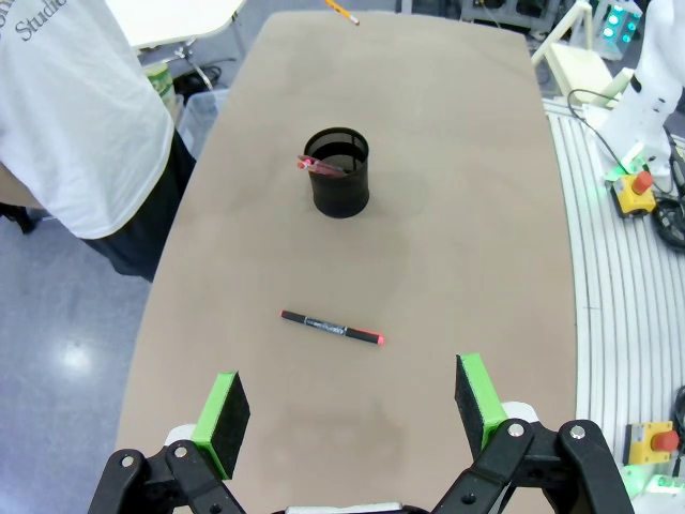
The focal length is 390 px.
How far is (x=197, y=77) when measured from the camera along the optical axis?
1965mm

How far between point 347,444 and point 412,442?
78 mm

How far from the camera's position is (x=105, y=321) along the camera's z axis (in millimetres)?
1509

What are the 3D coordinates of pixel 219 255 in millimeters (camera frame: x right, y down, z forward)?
(-176, -16, 539)

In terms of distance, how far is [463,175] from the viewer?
0.570 metres

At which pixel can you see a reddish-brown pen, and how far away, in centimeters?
[318,163], 45.1 centimeters

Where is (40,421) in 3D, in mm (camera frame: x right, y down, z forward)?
(-1431, 730, 1332)

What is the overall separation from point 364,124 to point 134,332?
1370 millimetres

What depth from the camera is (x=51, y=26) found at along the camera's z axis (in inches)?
13.99

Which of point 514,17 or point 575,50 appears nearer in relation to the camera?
point 575,50

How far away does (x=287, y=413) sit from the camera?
0.449 m

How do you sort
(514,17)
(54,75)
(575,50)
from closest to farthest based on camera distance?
(54,75), (575,50), (514,17)

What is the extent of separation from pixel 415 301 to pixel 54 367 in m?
1.783

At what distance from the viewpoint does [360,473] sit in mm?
415

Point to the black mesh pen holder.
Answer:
[339, 182]

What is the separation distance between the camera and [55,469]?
4.079ft

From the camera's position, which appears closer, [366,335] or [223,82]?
[366,335]

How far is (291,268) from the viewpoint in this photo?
1.721 ft

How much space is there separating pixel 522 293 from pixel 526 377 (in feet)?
0.374
